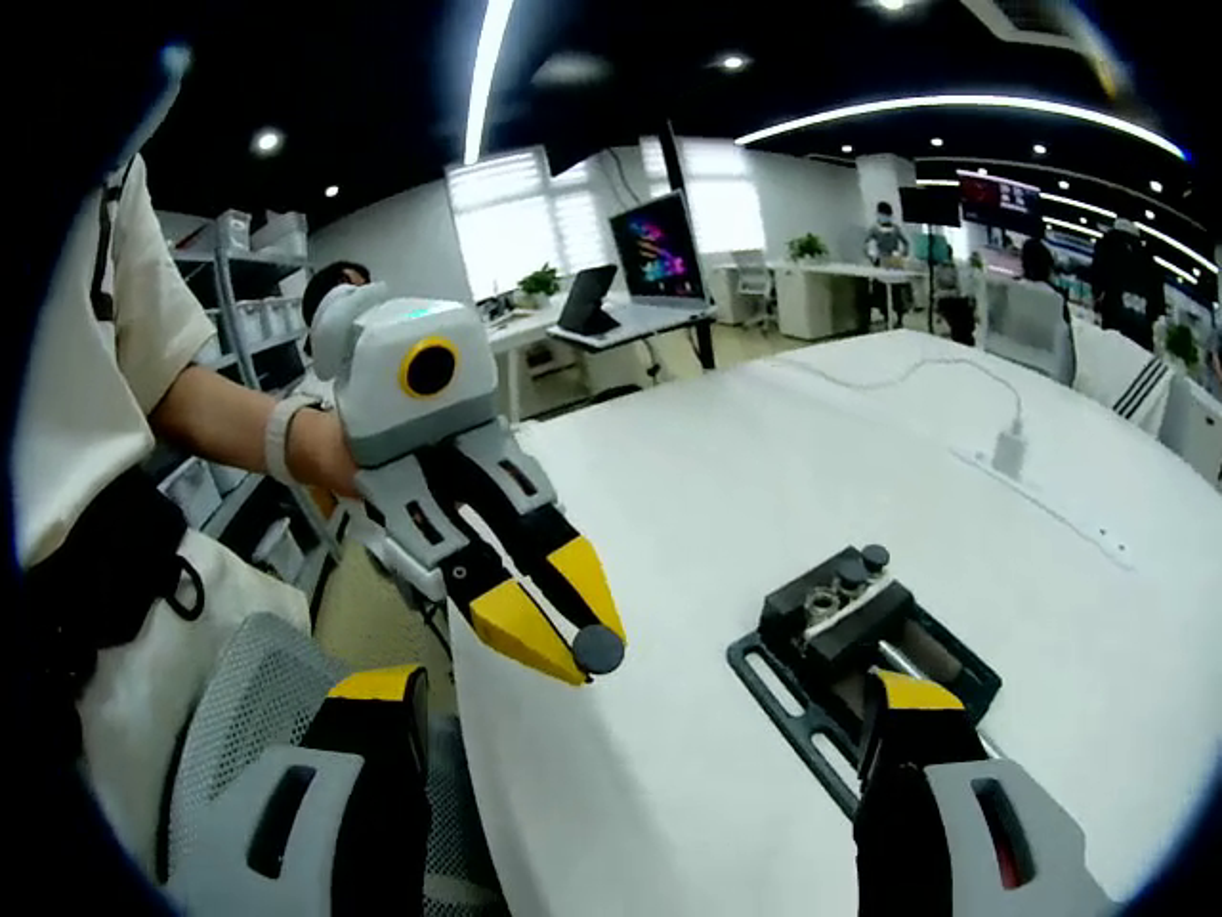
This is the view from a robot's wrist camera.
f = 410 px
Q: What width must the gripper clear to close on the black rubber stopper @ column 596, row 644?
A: 1.7 cm
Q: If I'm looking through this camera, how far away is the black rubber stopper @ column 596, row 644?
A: 13.4 cm
